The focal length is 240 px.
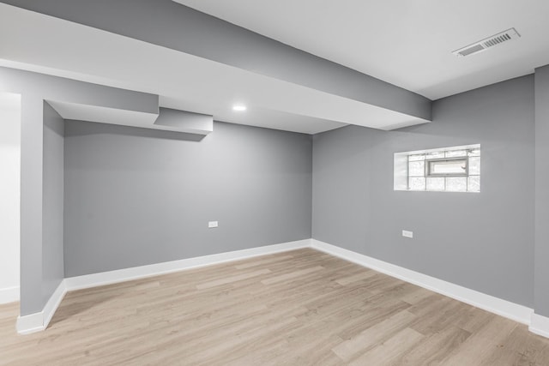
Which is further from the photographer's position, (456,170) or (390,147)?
(390,147)

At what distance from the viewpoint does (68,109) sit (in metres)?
2.59

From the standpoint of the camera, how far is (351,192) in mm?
4320

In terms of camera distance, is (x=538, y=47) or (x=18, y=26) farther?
(x=538, y=47)

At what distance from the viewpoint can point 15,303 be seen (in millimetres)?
2689

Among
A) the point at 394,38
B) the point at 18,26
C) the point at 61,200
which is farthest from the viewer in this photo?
the point at 61,200

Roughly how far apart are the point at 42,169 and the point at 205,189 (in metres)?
2.07

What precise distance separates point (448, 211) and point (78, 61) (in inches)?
156

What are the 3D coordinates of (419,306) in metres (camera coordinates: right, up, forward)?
(1.65, -1.40, 2.70)

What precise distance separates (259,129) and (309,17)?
9.87ft

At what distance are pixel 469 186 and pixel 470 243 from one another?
0.71 meters

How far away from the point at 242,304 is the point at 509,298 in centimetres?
286

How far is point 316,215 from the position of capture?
5090 millimetres

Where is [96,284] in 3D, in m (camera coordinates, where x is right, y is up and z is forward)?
(-2.39, -1.36, 3.19)

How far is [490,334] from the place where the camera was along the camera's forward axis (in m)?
2.21

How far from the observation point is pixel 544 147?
220cm

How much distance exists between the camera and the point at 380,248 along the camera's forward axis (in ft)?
12.5

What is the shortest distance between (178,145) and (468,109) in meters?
3.96

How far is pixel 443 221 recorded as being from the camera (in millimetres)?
3049

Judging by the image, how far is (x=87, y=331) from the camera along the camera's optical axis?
2.22 meters

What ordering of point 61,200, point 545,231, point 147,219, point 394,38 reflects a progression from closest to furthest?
point 394,38 → point 545,231 → point 61,200 → point 147,219

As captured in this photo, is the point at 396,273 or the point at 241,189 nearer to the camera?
the point at 396,273

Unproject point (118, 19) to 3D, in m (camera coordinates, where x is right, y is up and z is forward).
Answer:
(-0.87, 0.91, 1.32)
